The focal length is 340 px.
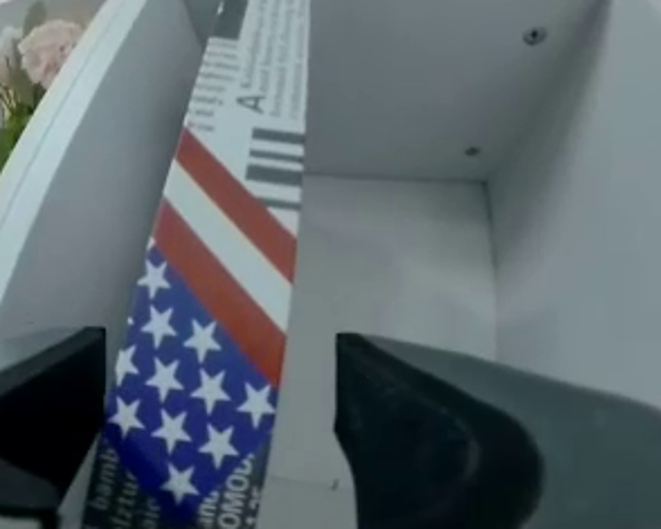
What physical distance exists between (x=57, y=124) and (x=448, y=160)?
0.32 meters

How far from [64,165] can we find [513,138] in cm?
32.8

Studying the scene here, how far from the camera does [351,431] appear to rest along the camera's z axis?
0.326ft

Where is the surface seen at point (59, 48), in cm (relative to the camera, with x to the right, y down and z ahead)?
(-13.7, -10.8, 11.3)

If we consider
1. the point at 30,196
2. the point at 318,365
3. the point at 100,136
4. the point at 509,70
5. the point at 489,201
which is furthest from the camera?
the point at 489,201

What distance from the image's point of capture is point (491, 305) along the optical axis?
1.072ft

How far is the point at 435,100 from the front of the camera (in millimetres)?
245

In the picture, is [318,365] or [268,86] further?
[318,365]

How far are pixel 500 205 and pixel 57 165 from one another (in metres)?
0.35

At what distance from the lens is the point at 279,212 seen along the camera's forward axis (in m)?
0.09

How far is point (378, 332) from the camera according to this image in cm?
31.6

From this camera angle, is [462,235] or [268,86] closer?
[268,86]

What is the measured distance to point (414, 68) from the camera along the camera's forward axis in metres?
0.22

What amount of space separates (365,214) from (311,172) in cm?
7.0

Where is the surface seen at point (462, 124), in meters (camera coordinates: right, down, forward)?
(0.114, -0.107, 0.272)

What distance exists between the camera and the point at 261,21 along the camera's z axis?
0.309 feet

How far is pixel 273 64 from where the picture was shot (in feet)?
0.30

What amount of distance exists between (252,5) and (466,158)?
0.27 metres

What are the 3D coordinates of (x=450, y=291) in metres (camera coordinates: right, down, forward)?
(0.109, 0.027, 0.329)

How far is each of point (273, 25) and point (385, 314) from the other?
26.5cm

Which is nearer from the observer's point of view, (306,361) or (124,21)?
(124,21)

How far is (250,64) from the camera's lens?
0.09 m

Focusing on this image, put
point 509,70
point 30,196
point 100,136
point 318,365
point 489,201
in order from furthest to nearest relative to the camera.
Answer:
1. point 489,201
2. point 318,365
3. point 509,70
4. point 100,136
5. point 30,196
